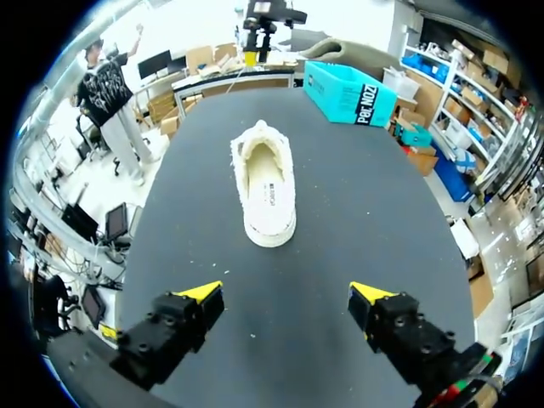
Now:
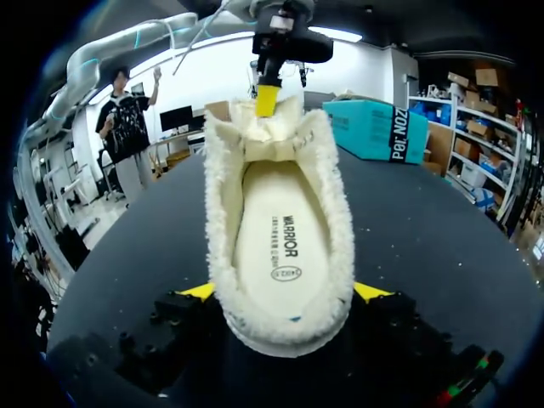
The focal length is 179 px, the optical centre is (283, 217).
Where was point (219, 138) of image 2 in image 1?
[240, 153]
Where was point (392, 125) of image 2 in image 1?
[360, 98]
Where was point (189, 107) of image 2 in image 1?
[168, 51]
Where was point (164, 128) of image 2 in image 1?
[142, 76]
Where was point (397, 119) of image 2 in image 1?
[365, 94]
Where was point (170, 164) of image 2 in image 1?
[151, 109]
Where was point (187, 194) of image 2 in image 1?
[203, 160]
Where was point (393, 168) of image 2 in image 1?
[355, 132]
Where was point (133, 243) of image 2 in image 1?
[179, 202]
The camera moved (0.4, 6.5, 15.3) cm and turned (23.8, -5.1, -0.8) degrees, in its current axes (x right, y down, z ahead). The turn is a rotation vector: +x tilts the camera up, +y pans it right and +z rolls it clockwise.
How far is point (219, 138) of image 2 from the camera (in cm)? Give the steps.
Match in image 1: (240, 153)
Lens distortion: too large to triangulate
Estimated depth: about 10.5 cm
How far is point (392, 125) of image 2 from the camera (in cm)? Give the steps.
Match in image 1: (360, 98)
Lens distortion: too large to triangulate
Estimated depth: about 32.9 cm
